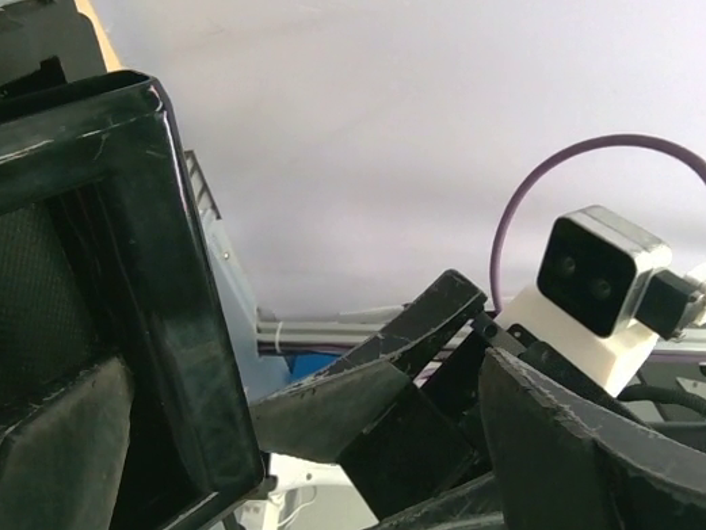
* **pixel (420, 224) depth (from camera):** 26.6 in
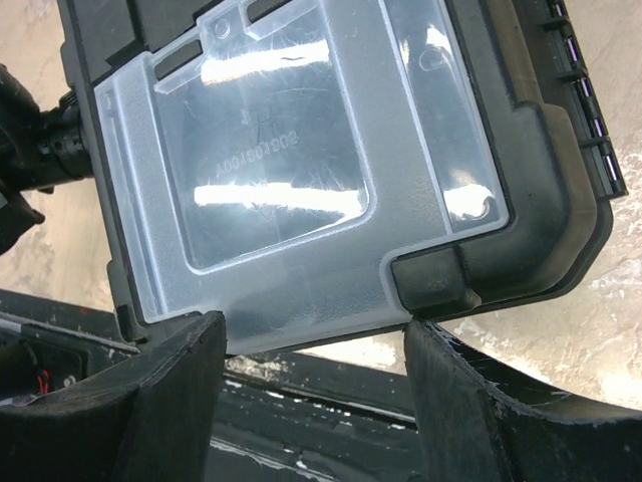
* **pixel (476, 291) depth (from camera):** 4.8 in
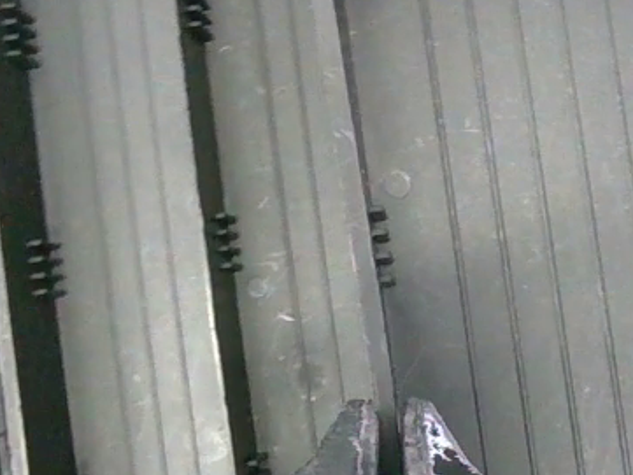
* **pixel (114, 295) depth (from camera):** 7.2 in
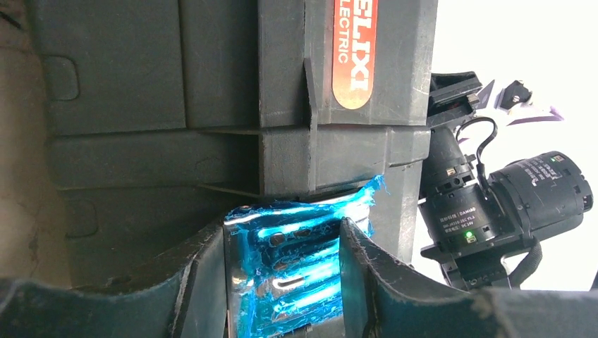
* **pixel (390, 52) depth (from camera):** 6.4 in
